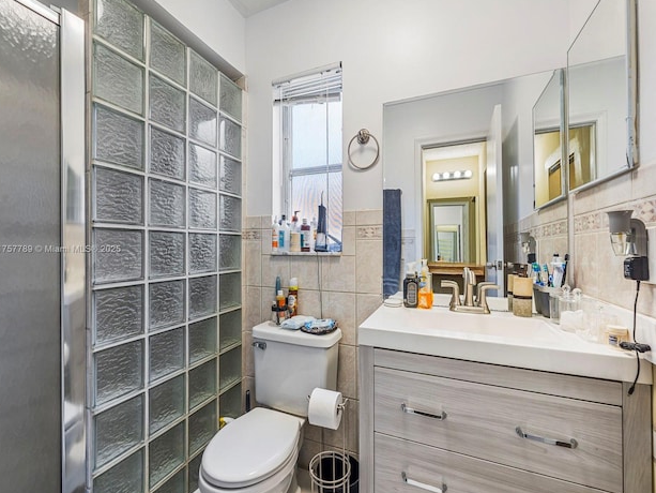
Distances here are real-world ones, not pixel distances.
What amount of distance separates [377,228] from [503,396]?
860 millimetres

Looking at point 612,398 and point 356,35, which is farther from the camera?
point 356,35

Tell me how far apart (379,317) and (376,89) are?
43.5 inches

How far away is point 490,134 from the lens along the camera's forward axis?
1.29 meters

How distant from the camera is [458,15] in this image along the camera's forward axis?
1.30m

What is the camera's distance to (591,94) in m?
0.99

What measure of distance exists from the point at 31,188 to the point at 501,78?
1.79m

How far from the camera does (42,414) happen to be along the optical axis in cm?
93

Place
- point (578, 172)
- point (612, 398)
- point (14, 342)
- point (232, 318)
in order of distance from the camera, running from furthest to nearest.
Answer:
1. point (232, 318)
2. point (578, 172)
3. point (14, 342)
4. point (612, 398)

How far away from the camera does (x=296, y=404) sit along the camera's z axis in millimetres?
1357

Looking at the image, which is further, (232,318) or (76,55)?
(232,318)

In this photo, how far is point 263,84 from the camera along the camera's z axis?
1.71 metres

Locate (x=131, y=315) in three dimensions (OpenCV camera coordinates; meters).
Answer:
(-0.76, 0.27, 1.11)

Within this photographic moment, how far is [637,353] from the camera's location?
67cm

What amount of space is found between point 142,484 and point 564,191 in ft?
6.57

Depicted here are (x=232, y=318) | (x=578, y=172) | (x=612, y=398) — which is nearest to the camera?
(x=612, y=398)

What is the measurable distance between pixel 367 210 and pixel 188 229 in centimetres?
87

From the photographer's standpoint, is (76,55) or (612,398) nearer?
(612,398)

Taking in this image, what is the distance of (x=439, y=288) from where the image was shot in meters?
1.35

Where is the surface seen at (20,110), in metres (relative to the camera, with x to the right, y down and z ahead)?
(-0.94, -0.41, 0.89)

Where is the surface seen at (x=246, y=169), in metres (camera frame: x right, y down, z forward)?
(-0.49, -0.46, 1.75)

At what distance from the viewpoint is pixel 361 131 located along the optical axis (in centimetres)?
146

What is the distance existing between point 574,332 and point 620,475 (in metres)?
0.36
